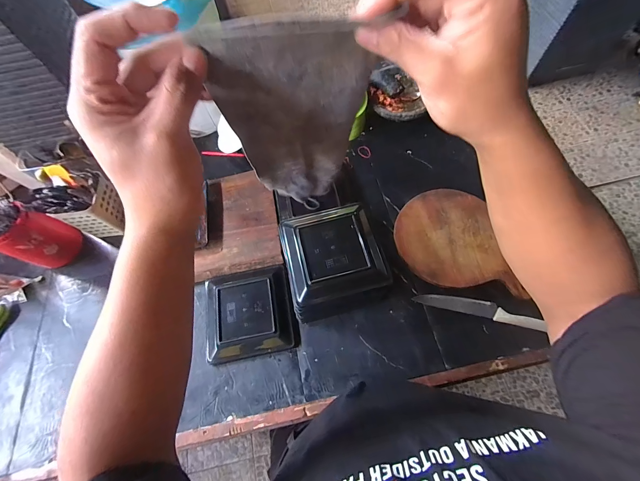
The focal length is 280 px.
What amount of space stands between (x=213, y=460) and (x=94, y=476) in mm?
1322

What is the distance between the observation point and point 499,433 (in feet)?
0.82

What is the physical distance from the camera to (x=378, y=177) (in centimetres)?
79.0

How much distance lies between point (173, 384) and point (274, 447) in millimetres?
560

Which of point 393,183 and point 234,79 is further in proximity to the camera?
point 393,183

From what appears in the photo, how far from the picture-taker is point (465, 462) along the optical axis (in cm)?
22.6

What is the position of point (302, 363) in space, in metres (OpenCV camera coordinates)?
(-0.037, 0.265, 0.609)

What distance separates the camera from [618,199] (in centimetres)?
157.7

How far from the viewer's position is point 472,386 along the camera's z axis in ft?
4.23

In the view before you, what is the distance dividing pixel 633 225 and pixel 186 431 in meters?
2.23

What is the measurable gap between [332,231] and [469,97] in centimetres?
41.2

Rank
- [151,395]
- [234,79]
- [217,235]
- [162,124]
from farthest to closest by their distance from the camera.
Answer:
[217,235] → [151,395] → [234,79] → [162,124]

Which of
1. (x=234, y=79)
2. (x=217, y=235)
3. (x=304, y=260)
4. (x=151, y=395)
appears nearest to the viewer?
(x=234, y=79)

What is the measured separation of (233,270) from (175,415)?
1.368 feet

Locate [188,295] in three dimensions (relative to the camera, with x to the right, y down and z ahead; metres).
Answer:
(-0.129, 0.054, 0.278)

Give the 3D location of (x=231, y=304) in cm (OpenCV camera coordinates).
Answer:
(-20.2, 14.6, 64.4)

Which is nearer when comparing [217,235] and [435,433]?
[435,433]

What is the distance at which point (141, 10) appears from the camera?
6.61 inches

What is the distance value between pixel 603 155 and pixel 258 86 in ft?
7.55

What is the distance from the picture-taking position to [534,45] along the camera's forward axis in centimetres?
177.2

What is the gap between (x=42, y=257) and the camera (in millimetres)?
685

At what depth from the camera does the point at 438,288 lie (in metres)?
0.66

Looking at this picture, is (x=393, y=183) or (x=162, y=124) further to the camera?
(x=393, y=183)
